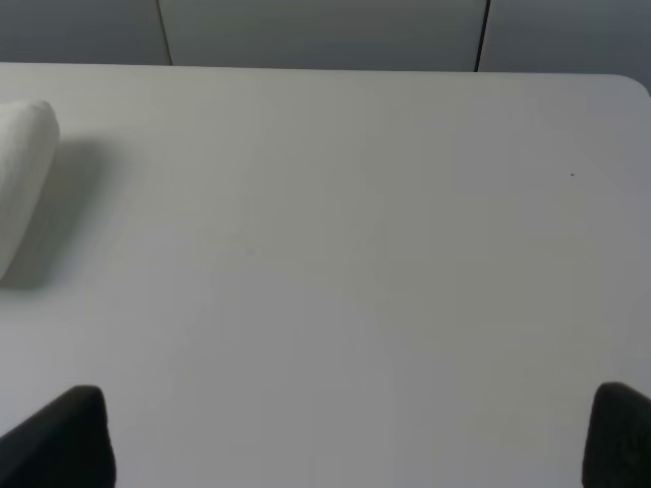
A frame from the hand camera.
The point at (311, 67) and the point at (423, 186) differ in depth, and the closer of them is the point at (423, 186).
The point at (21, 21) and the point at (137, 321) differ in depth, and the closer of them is the point at (137, 321).
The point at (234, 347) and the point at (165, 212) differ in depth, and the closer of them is the point at (234, 347).
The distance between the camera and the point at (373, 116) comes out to 22.5 inches.
